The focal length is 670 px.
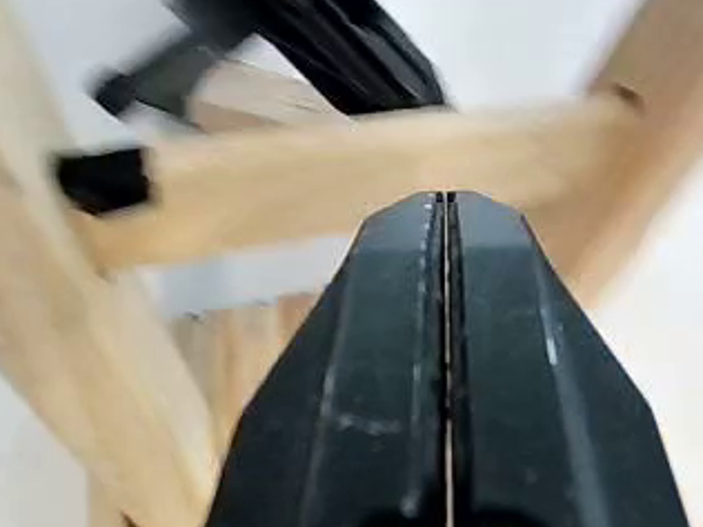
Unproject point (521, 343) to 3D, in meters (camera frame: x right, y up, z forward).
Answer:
(0.016, -0.008, 0.064)

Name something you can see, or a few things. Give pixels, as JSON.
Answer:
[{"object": "crossbar", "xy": [377, 176]}]

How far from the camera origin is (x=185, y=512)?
21.8 centimetres

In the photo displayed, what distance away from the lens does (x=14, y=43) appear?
127mm

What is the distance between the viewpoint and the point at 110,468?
194 millimetres

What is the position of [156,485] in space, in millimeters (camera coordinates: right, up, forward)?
(-53, -61, 204)

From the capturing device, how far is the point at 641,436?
0.060m

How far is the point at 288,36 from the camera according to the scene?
21.0 centimetres

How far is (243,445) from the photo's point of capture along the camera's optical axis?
0.065 m

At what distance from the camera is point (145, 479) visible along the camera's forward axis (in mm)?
201

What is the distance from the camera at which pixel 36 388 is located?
0.527ft
